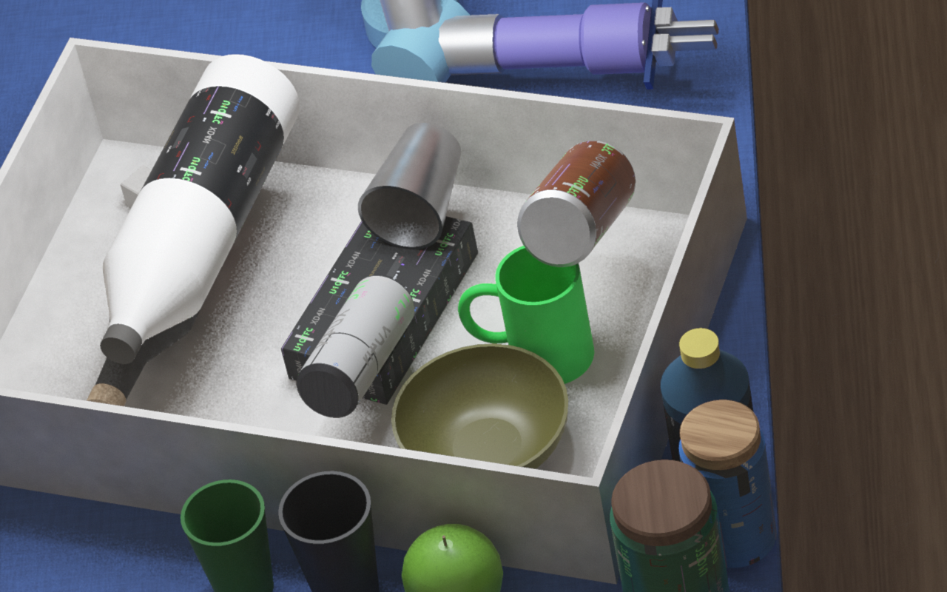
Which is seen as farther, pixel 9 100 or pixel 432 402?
pixel 9 100

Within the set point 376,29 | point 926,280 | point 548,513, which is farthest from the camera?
point 926,280

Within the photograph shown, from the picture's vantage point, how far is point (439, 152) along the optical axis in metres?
3.210

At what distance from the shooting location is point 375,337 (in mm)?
3078

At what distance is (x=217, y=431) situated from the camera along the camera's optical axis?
9.881 ft

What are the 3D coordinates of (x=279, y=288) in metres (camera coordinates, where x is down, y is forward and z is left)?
(-0.006, 3.265, 0.165)

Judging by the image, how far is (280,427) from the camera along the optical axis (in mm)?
3158

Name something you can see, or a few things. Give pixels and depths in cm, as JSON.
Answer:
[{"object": "bowl", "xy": [483, 406], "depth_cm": 313.4}, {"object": "jar", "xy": [667, 530], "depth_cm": 285.1}]

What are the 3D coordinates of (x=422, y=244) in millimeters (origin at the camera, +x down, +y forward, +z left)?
(-43, 3212, 43)

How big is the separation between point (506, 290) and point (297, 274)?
0.752 feet

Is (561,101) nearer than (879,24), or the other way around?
(561,101)

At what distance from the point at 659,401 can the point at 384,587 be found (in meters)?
0.264

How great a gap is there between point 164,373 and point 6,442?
16.8 centimetres

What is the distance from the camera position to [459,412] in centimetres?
313.2

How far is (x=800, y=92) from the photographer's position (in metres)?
4.525

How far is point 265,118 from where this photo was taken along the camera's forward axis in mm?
3209

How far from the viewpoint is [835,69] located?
4.542m

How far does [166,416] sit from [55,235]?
374mm
